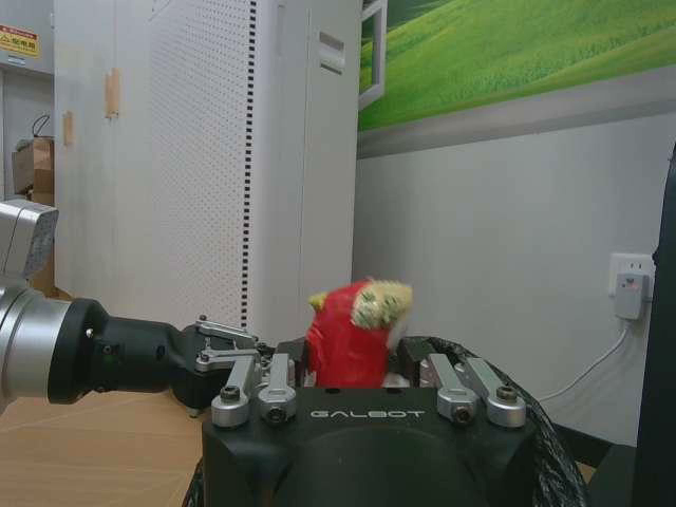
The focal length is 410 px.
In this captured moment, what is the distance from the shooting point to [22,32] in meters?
2.464

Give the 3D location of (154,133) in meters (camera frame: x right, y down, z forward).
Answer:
(-0.485, -0.339, 1.123)

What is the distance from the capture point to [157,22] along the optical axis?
1094 millimetres

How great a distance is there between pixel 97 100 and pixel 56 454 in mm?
1387

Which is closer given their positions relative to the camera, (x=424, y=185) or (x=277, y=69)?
(x=277, y=69)

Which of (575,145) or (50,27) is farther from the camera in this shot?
(50,27)

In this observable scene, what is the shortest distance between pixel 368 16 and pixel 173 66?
1.993ft

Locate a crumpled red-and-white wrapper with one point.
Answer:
(354, 336)

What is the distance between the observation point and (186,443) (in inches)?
34.16

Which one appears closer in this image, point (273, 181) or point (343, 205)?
point (273, 181)

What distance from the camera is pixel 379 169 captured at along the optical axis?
4.065 feet

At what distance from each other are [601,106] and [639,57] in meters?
0.095

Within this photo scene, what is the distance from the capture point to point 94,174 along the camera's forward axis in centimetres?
170.2

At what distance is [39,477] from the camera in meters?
0.739

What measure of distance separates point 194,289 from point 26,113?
2477mm

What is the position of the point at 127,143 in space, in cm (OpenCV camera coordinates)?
(-69.6, -38.9, 139.4)

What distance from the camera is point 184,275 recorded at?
99.1cm

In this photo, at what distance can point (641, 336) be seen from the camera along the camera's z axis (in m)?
0.770
